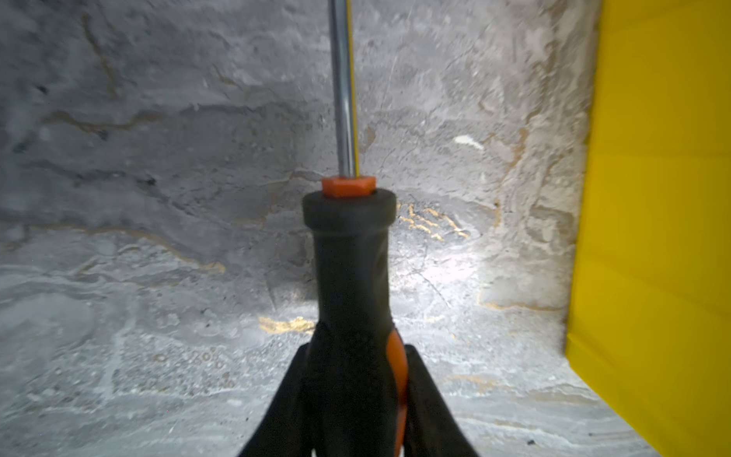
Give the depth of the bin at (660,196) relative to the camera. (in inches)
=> 3.7
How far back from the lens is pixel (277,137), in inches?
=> 4.3
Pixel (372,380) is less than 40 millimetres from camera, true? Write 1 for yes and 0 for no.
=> 0
